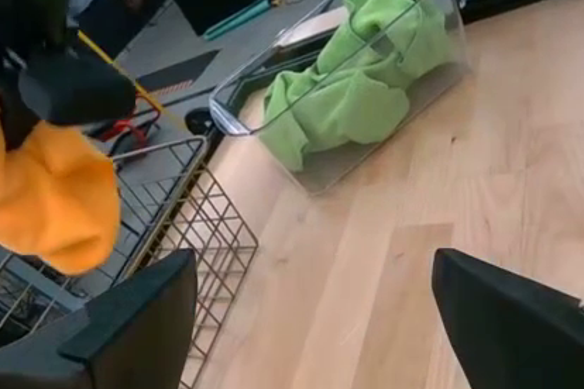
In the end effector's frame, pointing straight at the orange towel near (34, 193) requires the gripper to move down.
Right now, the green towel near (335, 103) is 33.0 cm from the gripper tips.
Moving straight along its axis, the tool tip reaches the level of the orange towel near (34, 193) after 23.1 cm.
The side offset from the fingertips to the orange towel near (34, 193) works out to 19.5 cm to the left.
